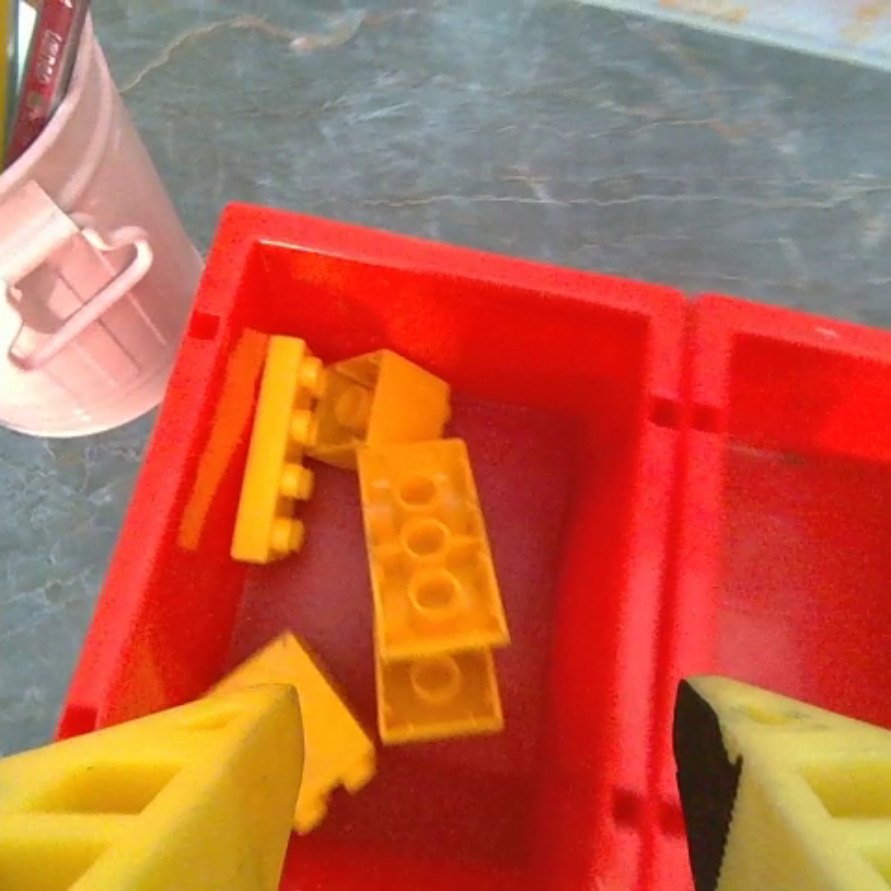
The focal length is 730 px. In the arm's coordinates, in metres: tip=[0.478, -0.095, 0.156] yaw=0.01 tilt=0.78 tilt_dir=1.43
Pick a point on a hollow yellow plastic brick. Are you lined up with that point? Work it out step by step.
Hollow yellow plastic brick: at (383, 400)
Where the gripper would land if lowered vertically: (426, 700)
Offset right in the image ≈ -0.014 m
Offset up in the image ≈ 0.085 m
Image right, in the arm's axes = (cos(yaw), sin(yaw)) = (cos(0.01), sin(0.01)) = (1.000, 0.010)
Image up, in the arm's axes = (-sin(yaw), cos(yaw)) = (-0.010, 1.000)
Move = offset right × image right + offset up × image up = -0.014 × (1.000, 0.010) + 0.085 × (-0.010, 1.000) = (-0.015, 0.085) m
Target = tip + move = (0.478, -0.095) + (-0.015, 0.085) = (0.463, -0.010) m
Distance to move = √((-0.015)² + 0.085²) = 0.086 m
Lined up (within 0.02 m)? 0.086 ≥ 0.02, so no
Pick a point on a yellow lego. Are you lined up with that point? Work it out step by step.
Yellow lego: at (277, 481)
Where the gripper would land if lowered vertically: (426, 700)
Offset right in the image ≈ -0.042 m
Offset up in the image ≈ 0.058 m
Image right, in the arm's axes = (cos(yaw), sin(yaw)) = (cos(0.01), sin(0.01)) = (1.000, 0.010)
Image up, in the arm's axes = (-sin(yaw), cos(yaw)) = (-0.010, 1.000)
Move = offset right × image right + offset up × image up = -0.042 × (1.000, 0.010) + 0.058 × (-0.010, 1.000) = (-0.043, 0.058) m
Target = tip + move = (0.478, -0.095) + (-0.043, 0.058) = (0.435, -0.037) m
Distance to move = √((-0.043)² + 0.058²) = 0.072 m
Lined up (within 0.02 m)? 0.072 ≥ 0.02, so no
